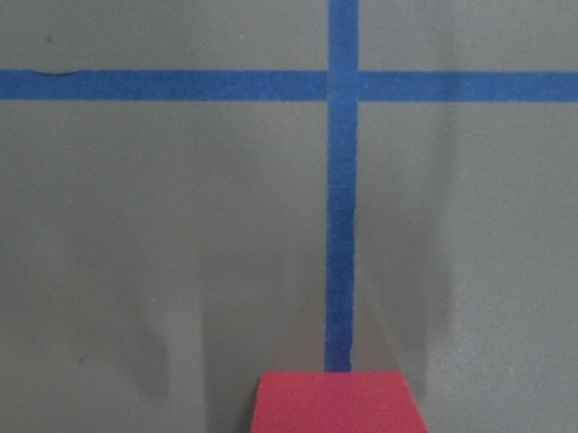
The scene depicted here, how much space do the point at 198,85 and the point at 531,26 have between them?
0.115 m

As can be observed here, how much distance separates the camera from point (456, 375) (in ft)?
0.589

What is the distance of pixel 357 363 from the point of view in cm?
17.9

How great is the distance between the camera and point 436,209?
0.563ft

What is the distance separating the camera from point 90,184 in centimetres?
17.3

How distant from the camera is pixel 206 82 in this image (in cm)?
16.7

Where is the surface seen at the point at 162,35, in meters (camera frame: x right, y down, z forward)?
(-0.043, -0.061, 0.165)

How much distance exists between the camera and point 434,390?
180mm

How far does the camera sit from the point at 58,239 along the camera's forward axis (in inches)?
6.91

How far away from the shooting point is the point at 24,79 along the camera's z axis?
0.168 m

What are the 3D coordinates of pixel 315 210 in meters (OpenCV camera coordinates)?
(0.009, -0.002, 0.172)

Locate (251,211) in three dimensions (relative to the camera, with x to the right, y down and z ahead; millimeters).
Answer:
(-13, -2, 173)

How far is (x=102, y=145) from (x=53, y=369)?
8.4cm

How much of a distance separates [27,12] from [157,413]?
147mm

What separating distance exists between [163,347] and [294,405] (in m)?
0.054

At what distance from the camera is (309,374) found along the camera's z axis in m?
0.178

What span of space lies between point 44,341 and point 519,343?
0.563ft

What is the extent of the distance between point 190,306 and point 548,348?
130mm
